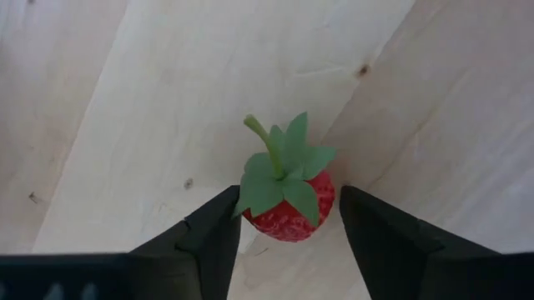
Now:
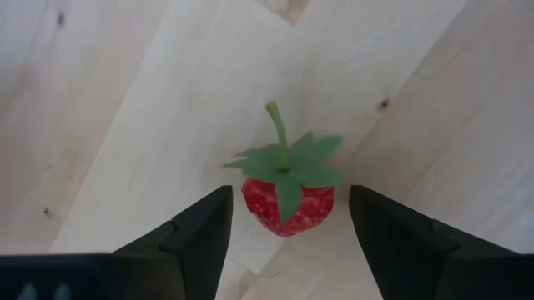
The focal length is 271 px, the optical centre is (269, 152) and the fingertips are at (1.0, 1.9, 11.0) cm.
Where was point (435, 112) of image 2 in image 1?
[419, 76]
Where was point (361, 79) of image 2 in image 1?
[338, 44]
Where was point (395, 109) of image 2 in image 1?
[375, 76]
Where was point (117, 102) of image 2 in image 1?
[93, 81]
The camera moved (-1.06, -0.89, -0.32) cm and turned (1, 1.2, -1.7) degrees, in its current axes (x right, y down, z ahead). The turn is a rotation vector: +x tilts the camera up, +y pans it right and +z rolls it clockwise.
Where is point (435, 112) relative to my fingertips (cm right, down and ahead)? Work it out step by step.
Same point in image 1: (419, 76)
Lens distortion: small
Without the rotation = (419, 76) rotated by (-1, -1.2, 1.7) degrees = (413, 86)
Disparity in y = 86 - 112 = -26 px
Pixels from centre = 86 - 152 = -66 px
Depth = (focal length * move down - pixels from centre * move ahead) / disparity = (271 * (-0.89) - (-66) * (-0.32)) / (-26) = (-241.19 - 21.12) / (-26) = -262.31 / (-26) = 10.1 cm
Right of the camera = (x - centre x) * depth / focal length = (435 - 269) * 10.1 / 271 = 6.2 cm
Down from the camera = (y - centre y) * depth / focal length = (112 - 152) * 10.1 / 271 = -1.5 cm
From the fingertips = (right, down, depth) - fingertips = (6.2, -1.5, 10.1) - (1.0, 1.9, 11.0) = (5.2, -3.4, -0.9) cm
Between the fingers? no
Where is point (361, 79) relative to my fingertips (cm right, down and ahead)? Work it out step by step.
Same point in image 1: (338, 44)
Lens distortion: small
Without the rotation = (338, 44) rotated by (-1, -1.2, 1.7) degrees = (335, 52)
Disparity in y = 52 - 79 = -27 px
Pixels from centre = 52 - 152 = -100 px
Depth = (focal length * move down - pixels from centre * move ahead) / disparity = (271 * (-0.89) - (-100) * (-0.32)) / (-27) = (-241.19 - 32) / (-27) = -273.19 / (-27) = 10.1 cm
Right of the camera = (x - centre x) * depth / focal length = (361 - 269) * 10.1 / 271 = 3.4 cm
Down from the camera = (y - centre y) * depth / focal length = (79 - 152) * 10.1 / 271 = -2.7 cm
From the fingertips = (right, down, depth) - fingertips = (3.4, -2.7, 10.1) - (1.0, 1.9, 11.0) = (2.4, -4.6, -0.9) cm
Between the fingers? no
